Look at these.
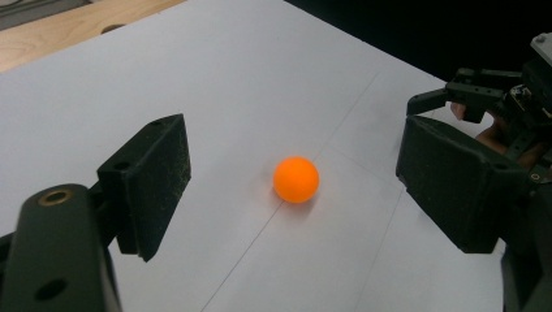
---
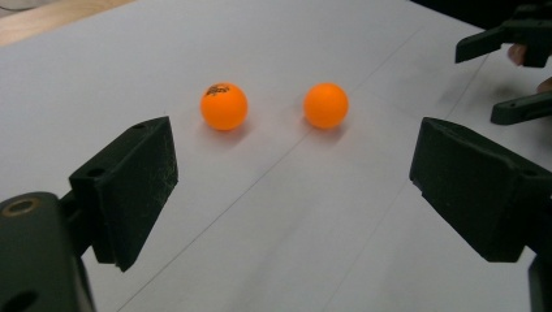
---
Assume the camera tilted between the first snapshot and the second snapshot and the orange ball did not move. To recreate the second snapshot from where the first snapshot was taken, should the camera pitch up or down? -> down
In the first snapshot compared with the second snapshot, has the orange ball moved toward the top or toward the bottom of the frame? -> toward the bottom
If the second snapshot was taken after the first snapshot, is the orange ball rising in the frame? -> yes
